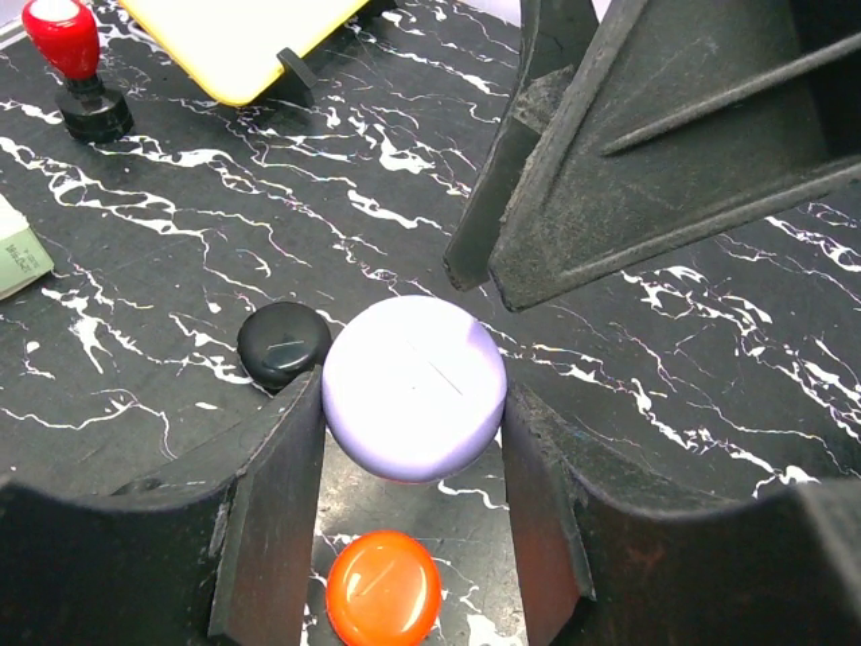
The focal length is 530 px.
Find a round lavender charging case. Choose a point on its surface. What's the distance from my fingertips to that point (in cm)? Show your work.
Where the fingertips would meet: pixel (414, 393), depth ≈ 14.9 cm
Round lavender charging case: pixel (415, 388), depth ≈ 13.2 cm
Forward = object depth − fingertip depth = 13.2 − 14.9 = -1.7 cm
Right of the fingertips ≈ 0.0 cm
Down from the fingertips ≈ -0.3 cm
Total distance = √(forward² + right² + down²) = √((-1.7)² + 0.0² + (-0.3)²) = 1.7 cm
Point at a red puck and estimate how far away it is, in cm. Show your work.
Pixel: (384, 588)
Edge pixels: (327, 588), (440, 588)
Size in pixels = 440 − 327 = 113 px
Physical size ≈ 4.8 cm
Distance from the camera = focal length × physical size ÷ size in pixels = 530 × 4.8 ÷ 113 = 22.5 cm
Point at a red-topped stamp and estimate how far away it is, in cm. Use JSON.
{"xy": [61, 47], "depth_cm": 29.6}
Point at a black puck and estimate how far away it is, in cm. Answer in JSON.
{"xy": [284, 343], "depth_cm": 27.0}
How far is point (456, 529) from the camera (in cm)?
25.8
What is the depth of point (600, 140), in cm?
10.5
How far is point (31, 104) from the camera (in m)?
0.35
